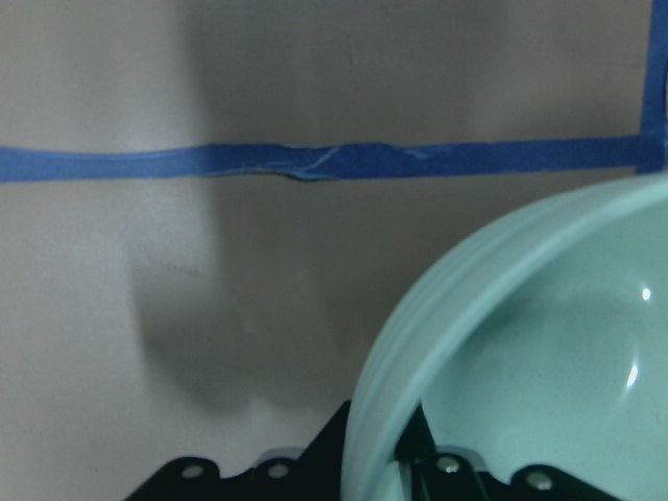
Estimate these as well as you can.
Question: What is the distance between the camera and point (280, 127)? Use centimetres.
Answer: The camera is 14.2 centimetres from point (280, 127).

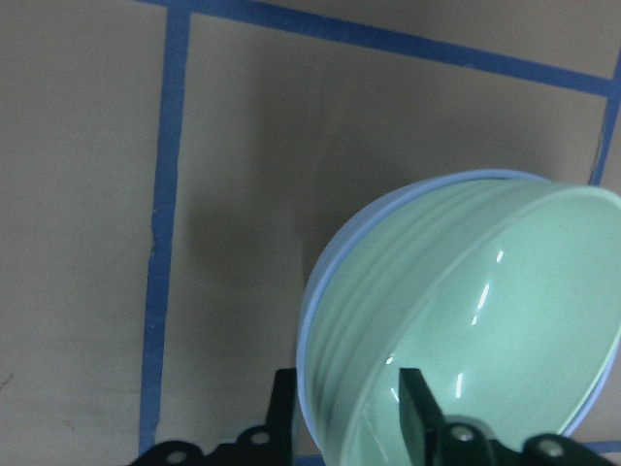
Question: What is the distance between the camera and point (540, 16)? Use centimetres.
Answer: The camera is 23.4 centimetres from point (540, 16).

